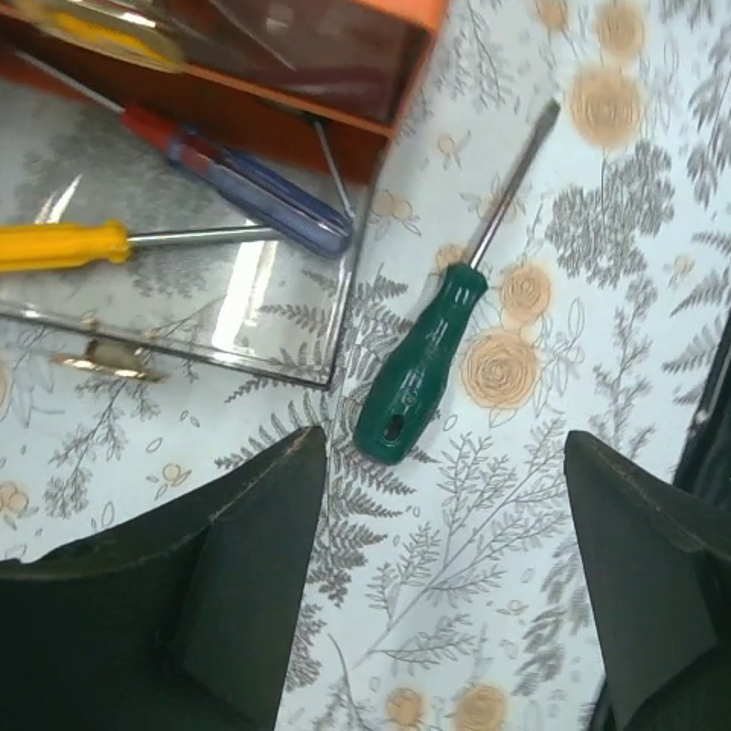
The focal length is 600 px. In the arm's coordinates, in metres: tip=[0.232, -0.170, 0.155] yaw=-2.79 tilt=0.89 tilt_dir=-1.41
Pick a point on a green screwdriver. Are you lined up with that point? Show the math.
Green screwdriver: pixel (416, 373)
Where the gripper would land if lowered vertically: (388, 411)
Error right in the picture: about 0.013 m
Error up in the picture: about 0.015 m
Picture right, in the arm's axes = (cos(yaw), sin(yaw)) = (cos(-2.79), sin(-2.79)) = (-0.939, -0.344)
Picture up, in the arm's axes = (-sin(yaw), cos(yaw)) = (0.344, -0.939)
Move = error right * picture right + error up * picture up = 0.013 * (-0.939, -0.344) + 0.015 * (0.344, -0.939) = (-0.007, -0.019) m
Target = tip + move = (0.232, -0.170) + (-0.007, -0.019) = (0.225, -0.189) m
Length of the move = sqrt((-0.007)^2 + (-0.019)^2) = 0.02025 m
Lined up (within 0.02 m)? 0.02025 >= 0.02, so no
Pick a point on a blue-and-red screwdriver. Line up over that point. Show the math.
Blue-and-red screwdriver: pixel (256, 191)
Where the gripper would land if lowered vertically: (388, 411)
Error right in the picture: about -0.054 m
Error up in the picture: about 0.090 m
Picture right, in the arm's axes = (cos(yaw), sin(yaw)) = (cos(-2.79), sin(-2.79)) = (-0.939, -0.344)
Picture up, in the arm's axes = (-sin(yaw), cos(yaw)) = (0.344, -0.939)
Move = error right * picture right + error up * picture up = -0.054 * (-0.939, -0.344) + 0.090 * (0.344, -0.939) = (0.082, -0.066) m
Target = tip + move = (0.232, -0.170) + (0.082, -0.066) = (0.314, -0.236) m
Length of the move = sqrt(0.082^2 + (-0.066)^2) = 0.105 m
Lined up before moving (within 0.02 m)? 0.105 >= 0.02, so no
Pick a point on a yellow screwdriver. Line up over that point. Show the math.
Yellow screwdriver: pixel (51, 245)
Where the gripper would land if lowered vertically: (388, 411)
Error right in the picture: about -0.132 m
Error up in the picture: about 0.066 m
Picture right, in the arm's axes = (cos(yaw), sin(yaw)) = (cos(-2.79), sin(-2.79)) = (-0.939, -0.344)
Picture up, in the arm's axes = (-sin(yaw), cos(yaw)) = (0.344, -0.939)
Move = error right * picture right + error up * picture up = -0.132 * (-0.939, -0.344) + 0.066 * (0.344, -0.939) = (0.147, -0.017) m
Target = tip + move = (0.232, -0.170) + (0.147, -0.017) = (0.379, -0.187) m
Length of the move = sqrt(0.147^2 + (-0.017)^2) = 0.148 m
Lined up before moving (within 0.02 m)? 0.148 >= 0.02, so no
